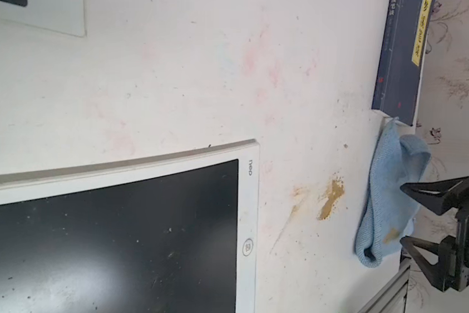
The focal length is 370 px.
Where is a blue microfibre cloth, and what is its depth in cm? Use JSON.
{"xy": [399, 161], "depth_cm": 49.8}
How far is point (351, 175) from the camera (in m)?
0.452
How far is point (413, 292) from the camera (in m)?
0.747
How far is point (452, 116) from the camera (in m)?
0.655
